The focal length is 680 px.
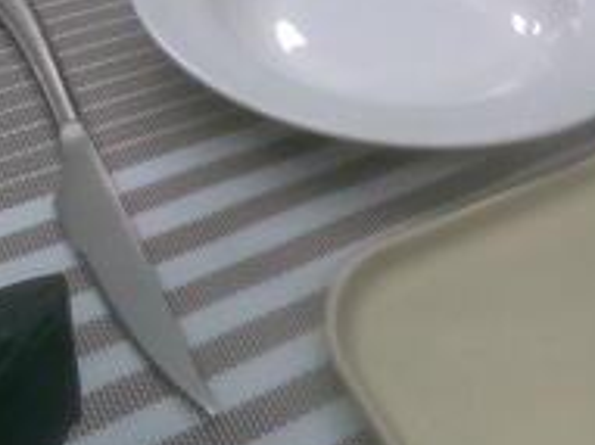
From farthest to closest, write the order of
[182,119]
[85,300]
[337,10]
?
[337,10] > [182,119] > [85,300]

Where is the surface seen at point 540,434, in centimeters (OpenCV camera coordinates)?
(6.7, 5.9, 18.4)

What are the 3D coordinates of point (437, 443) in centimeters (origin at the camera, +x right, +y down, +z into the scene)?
(3.8, 6.0, 18.0)

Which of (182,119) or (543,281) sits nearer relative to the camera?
(543,281)

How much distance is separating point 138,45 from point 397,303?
0.537 ft

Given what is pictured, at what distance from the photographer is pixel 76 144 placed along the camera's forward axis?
0.243m

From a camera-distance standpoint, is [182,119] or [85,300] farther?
[182,119]

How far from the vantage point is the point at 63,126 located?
247mm

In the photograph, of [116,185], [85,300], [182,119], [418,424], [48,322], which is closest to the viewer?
[48,322]

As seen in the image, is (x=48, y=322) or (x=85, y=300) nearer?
(x=48, y=322)

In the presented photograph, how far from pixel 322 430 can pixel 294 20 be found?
186 mm

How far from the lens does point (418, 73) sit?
0.278m

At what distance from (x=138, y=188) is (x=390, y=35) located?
0.130m

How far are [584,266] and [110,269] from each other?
6.04 inches

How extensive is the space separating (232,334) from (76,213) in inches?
2.72

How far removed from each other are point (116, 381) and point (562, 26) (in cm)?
21.9

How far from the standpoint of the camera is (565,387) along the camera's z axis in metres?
0.193

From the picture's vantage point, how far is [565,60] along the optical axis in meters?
0.259

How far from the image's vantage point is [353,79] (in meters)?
0.275

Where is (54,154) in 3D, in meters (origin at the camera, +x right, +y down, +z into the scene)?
(-0.088, -0.025, 0.247)

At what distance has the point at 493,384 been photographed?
19.3 centimetres

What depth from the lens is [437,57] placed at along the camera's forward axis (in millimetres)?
285

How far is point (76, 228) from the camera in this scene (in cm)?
22.1
